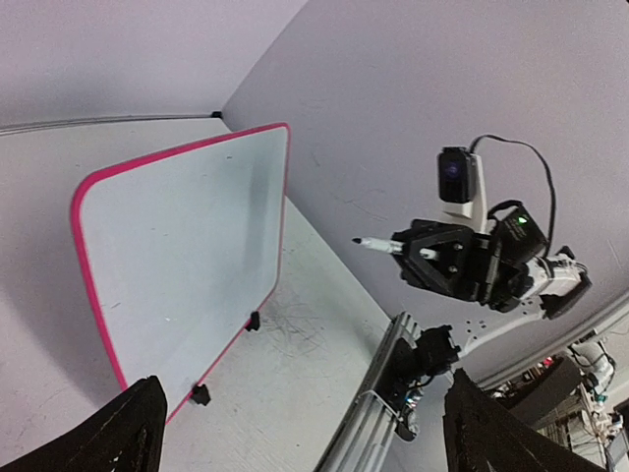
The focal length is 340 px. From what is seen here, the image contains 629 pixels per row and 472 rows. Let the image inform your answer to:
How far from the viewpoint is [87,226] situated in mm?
182

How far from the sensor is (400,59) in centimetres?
66.4

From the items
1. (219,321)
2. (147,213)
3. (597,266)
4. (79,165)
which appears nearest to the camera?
(147,213)

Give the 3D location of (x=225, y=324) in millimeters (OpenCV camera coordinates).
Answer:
(-103, 120, 408)

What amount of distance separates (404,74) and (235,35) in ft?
1.29

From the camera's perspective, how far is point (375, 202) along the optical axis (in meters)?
0.78

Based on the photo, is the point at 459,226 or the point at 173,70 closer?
the point at 459,226

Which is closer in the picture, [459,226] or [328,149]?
[459,226]

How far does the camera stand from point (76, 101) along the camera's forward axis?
1.621 ft

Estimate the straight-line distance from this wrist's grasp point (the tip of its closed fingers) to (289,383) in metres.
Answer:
0.44

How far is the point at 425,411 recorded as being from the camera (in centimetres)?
64.4

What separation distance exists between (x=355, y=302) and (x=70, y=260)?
585 mm

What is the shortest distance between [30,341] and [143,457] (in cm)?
33.2

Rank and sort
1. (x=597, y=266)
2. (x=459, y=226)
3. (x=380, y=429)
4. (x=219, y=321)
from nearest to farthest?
1. (x=459, y=226)
2. (x=219, y=321)
3. (x=380, y=429)
4. (x=597, y=266)

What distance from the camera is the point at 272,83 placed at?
0.81 meters

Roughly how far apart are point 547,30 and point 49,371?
1013mm

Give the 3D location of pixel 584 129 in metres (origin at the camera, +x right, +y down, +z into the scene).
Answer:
(0.591, -0.214, 0.518)

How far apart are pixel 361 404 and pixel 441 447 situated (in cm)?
27.3

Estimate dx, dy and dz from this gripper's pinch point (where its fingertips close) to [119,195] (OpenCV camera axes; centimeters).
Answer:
(-12.7, -7.5, 10.9)

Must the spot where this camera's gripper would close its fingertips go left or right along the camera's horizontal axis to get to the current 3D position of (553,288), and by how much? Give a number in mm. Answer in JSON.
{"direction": "right", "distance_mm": 391}

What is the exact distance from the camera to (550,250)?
61.7cm

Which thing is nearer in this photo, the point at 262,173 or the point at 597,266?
the point at 262,173

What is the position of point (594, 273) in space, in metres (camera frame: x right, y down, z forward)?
(0.669, 0.102, 0.573)

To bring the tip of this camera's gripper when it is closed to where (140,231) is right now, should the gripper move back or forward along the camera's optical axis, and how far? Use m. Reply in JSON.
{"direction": "forward", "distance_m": 0.137}

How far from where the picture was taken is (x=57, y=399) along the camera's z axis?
0.26 m

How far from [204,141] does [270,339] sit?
35.0 centimetres

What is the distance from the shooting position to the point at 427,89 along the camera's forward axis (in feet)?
2.16
